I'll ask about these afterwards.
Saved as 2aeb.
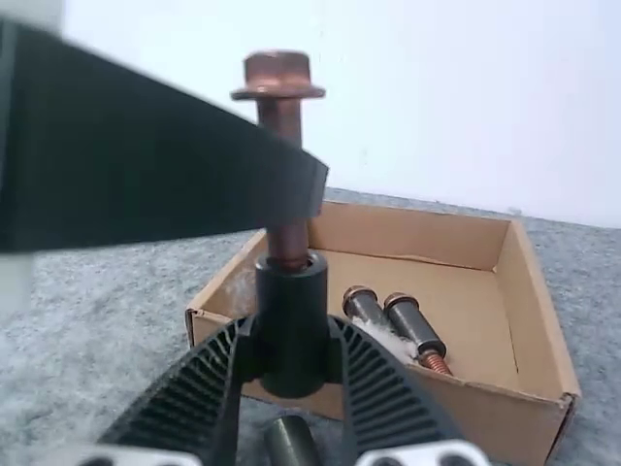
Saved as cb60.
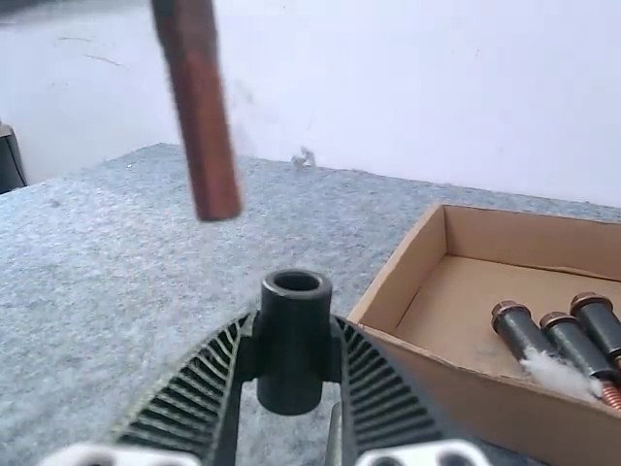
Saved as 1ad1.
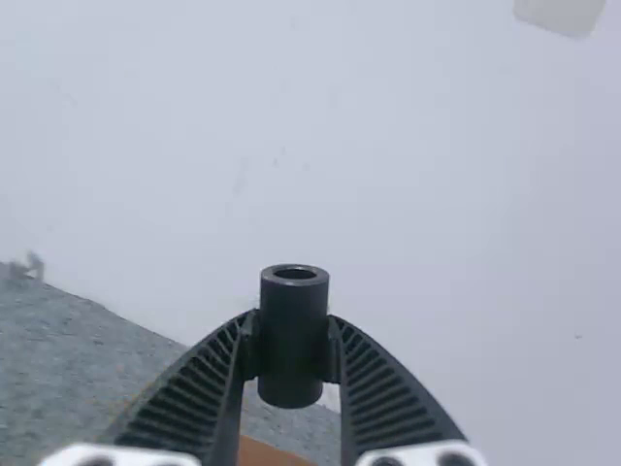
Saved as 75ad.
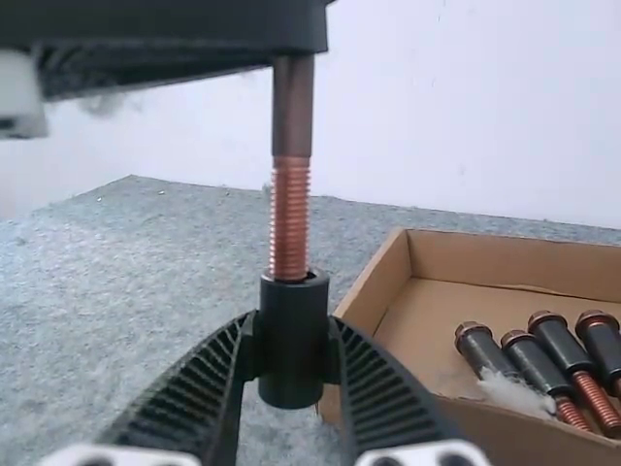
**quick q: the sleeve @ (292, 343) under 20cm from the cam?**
yes

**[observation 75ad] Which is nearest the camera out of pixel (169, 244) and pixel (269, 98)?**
pixel (169, 244)

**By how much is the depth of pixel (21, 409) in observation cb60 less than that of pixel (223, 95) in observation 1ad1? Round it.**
14cm

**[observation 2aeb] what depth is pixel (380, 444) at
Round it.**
8cm

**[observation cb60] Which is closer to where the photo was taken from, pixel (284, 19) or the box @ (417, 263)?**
the box @ (417, 263)

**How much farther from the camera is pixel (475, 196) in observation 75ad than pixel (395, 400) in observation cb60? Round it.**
34cm

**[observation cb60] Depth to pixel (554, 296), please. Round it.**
27cm

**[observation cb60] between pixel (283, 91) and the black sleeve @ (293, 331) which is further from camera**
pixel (283, 91)

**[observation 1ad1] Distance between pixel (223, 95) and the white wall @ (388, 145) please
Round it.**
14cm

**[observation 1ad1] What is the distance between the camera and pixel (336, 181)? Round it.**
35cm

